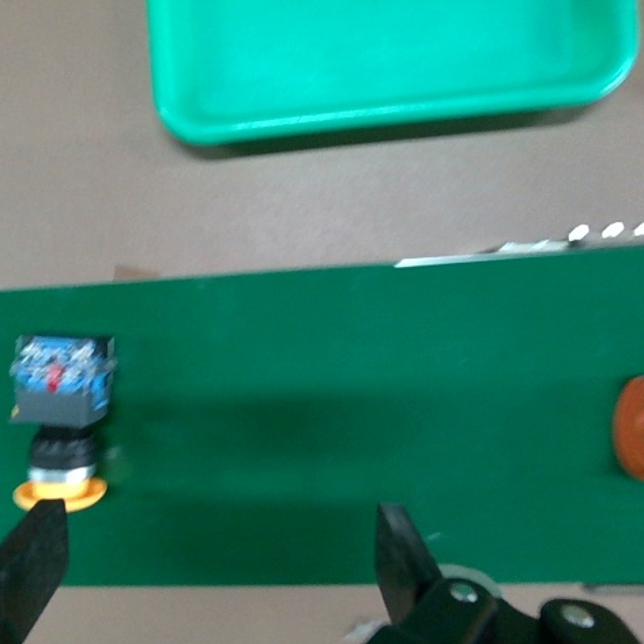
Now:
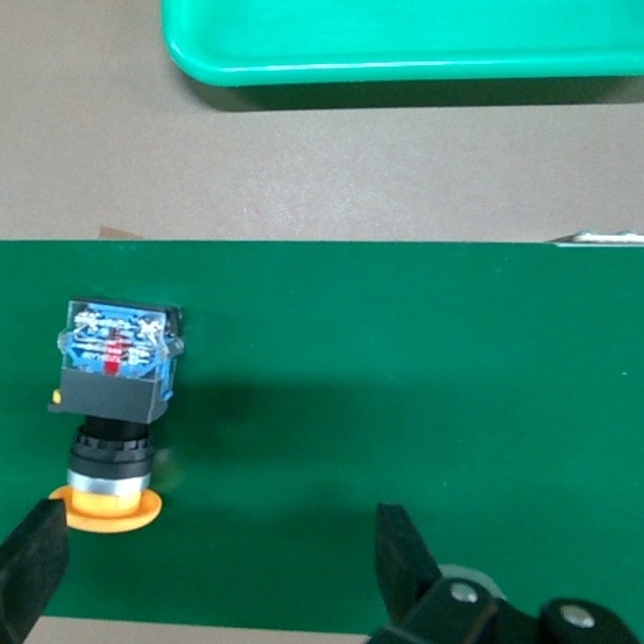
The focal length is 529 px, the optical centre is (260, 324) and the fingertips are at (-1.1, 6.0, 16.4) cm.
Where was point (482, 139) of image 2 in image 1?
[429, 168]
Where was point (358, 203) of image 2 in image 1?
[328, 229]
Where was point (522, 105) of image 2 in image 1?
[461, 137]
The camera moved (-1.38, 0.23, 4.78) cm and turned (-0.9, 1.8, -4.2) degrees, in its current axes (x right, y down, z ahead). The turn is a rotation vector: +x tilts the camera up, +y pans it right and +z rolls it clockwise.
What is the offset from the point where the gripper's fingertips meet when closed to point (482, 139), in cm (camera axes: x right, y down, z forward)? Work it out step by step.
Match in image 1: (429, 168)
Lens distortion: small
Corrected for the turn = (429, 168) rotated by (0.9, -1.8, 4.2) degrees = (423, 173)
Shift in x = 423 - 482 = -59 px
Pixels from centre = 423 - 260 = 163 px
Depth = (focal length · move right - pixels from centre · move ahead) / shift = (529 · (-1.38) - 163 · 4.78) / (-59) = (-730.02 - 779.14) / (-59) = -1509.16 / (-59) = 25.6 cm
Right of the camera ≈ 10.8 cm
Down from the camera ≈ -9.1 cm
From the fingertips = (right, down, depth) - fingertips = (10.8, -9.1, 25.6) - (-1.1, 6.0, 16.4) = (11.9, -15.1, 9.2) cm
Would closing now pinch that exact spot? no
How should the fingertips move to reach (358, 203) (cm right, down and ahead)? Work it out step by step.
Match in image 1: (328, 229)
Lens distortion: small
Corrected for the turn = (328, 229) rotated by (0.9, -1.8, 4.2) degrees = (318, 225)
Shift in x = 318 - 358 = -40 px
Pixels from centre = 318 - 260 = 58 px
Depth = (focal length · move right - pixels from centre · move ahead) / shift = (529 · (-1.38) - 58 · 4.78) / (-40) = (-730.02 - 277.24) / (-40) = -1007.26 / (-40) = 25.2 cm
Right of the camera = (x - centre x) · depth / focal length = (358 - 260) · 25.2 / 529 = 4.7 cm
Down from the camera = (y - centre y) · depth / focal length = (203 - 324) · 25.2 / 529 = -5.8 cm
From the fingertips = (right, down, depth) - fingertips = (4.7, -5.8, 25.2) - (-1.1, 6.0, 16.4) = (5.8, -11.8, 8.8) cm
Would closing now pinch that exact spot? no
